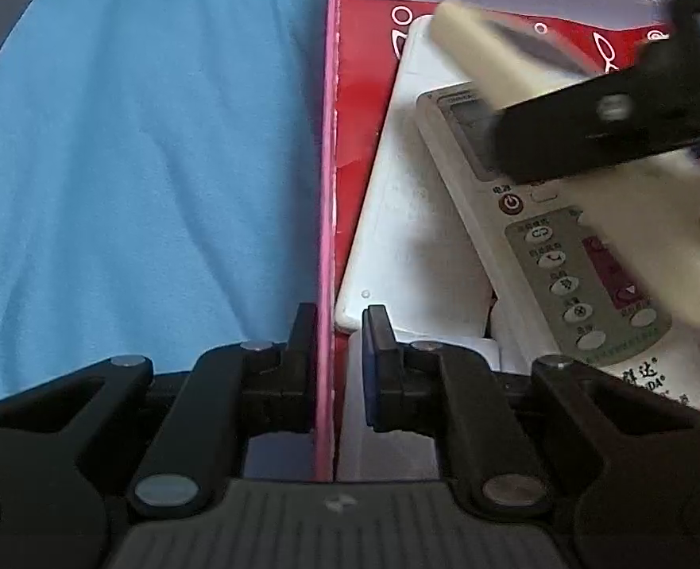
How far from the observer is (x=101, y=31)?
0.259m

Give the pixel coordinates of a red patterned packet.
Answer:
(560, 32)

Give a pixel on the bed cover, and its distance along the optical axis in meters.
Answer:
(91, 133), 0.235 meters

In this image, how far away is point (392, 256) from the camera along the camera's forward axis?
199mm

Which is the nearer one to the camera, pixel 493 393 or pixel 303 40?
pixel 493 393

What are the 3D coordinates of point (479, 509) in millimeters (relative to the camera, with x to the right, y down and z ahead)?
(14, 26, 63)

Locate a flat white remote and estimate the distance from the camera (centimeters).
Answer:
(408,207), 20.6 centimeters

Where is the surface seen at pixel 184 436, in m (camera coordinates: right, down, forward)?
(-0.022, 0.021, 0.076)

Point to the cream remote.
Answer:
(647, 207)

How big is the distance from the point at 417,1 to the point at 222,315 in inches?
6.70

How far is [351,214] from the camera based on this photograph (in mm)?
217

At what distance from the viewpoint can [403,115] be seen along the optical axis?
0.720 feet

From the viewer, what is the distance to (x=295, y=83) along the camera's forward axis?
0.254 meters

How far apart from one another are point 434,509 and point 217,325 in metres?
0.157

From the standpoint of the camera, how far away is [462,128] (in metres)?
0.196

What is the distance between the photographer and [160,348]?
204 mm

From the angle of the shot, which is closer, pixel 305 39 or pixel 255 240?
pixel 255 240

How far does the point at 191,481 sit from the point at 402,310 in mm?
130

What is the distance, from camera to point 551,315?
16.4 cm

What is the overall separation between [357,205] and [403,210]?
0.81 inches

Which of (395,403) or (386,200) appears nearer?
(395,403)
